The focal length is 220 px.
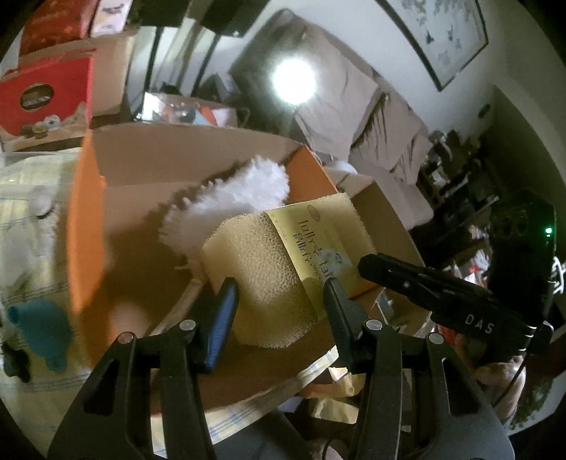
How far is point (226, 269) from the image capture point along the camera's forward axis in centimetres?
11.9

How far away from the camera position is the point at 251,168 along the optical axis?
266 millimetres

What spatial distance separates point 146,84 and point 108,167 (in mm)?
674

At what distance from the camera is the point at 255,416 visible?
167mm

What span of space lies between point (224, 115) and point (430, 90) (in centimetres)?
186.3

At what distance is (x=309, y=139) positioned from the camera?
2.847 ft

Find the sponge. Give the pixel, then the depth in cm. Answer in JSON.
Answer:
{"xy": [272, 268], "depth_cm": 11.9}

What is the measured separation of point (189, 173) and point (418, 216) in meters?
1.662

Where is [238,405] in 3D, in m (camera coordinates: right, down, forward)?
(-0.044, 0.181, 0.167)

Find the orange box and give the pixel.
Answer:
(84, 219)

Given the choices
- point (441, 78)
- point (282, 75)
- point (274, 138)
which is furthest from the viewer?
point (441, 78)

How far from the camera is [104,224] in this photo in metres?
0.187

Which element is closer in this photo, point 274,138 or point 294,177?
point 274,138

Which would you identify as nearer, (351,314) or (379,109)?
(351,314)

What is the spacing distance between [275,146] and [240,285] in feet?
0.789

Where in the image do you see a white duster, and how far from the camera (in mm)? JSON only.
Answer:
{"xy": [233, 197], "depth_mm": 220}

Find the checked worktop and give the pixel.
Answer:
[25, 197]

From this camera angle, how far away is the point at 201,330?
73mm

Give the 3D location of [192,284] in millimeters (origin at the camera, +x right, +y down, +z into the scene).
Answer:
(-90, 56, 203)

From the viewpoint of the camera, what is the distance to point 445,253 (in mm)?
2163

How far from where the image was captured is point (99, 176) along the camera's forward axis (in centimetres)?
18.5
